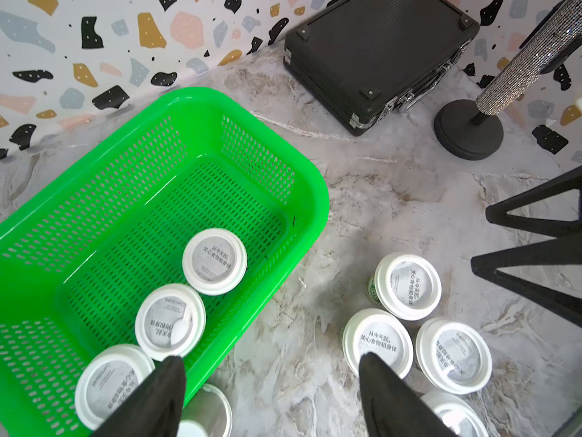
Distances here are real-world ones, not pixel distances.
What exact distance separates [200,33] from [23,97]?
29.2 cm

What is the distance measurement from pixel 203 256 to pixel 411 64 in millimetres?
434

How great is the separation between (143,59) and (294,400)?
1.788ft

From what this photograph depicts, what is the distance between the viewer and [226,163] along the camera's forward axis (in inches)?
15.48

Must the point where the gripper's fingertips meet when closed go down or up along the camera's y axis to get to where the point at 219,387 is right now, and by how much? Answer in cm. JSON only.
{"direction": "down", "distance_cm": 14.5}

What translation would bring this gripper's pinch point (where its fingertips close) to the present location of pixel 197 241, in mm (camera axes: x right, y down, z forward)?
(-100, -29, 177)

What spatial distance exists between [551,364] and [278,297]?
375mm

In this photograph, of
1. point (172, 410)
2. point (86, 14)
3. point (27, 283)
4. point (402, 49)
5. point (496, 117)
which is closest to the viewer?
point (172, 410)

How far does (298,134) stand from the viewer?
0.437 meters

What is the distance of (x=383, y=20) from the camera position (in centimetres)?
45.7

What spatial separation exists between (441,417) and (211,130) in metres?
0.423

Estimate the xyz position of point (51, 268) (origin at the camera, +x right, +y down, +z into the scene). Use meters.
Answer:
(-0.310, 0.061, 0.289)

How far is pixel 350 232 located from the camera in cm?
38.4

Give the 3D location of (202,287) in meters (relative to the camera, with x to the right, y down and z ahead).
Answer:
(-0.096, 0.069, 0.252)

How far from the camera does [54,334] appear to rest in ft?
0.886

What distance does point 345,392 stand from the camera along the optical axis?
0.310m

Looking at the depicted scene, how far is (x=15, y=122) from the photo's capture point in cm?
35.8

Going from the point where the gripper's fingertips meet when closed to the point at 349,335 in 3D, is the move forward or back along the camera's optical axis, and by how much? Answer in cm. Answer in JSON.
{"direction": "forward", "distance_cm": 17.3}

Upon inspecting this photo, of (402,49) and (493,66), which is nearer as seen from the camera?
(402,49)

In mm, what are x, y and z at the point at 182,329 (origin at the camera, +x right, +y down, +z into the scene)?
(-113, 108, 242)

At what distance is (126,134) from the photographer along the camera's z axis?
0.291m

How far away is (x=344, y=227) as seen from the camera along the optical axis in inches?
15.19

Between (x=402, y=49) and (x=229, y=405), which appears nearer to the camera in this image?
(x=229, y=405)

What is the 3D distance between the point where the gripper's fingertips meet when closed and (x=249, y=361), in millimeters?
251

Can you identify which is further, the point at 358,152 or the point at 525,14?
the point at 525,14

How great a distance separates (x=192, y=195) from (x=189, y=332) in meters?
0.200

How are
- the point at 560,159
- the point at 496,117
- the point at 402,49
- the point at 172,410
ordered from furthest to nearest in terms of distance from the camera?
1. the point at 560,159
2. the point at 496,117
3. the point at 402,49
4. the point at 172,410
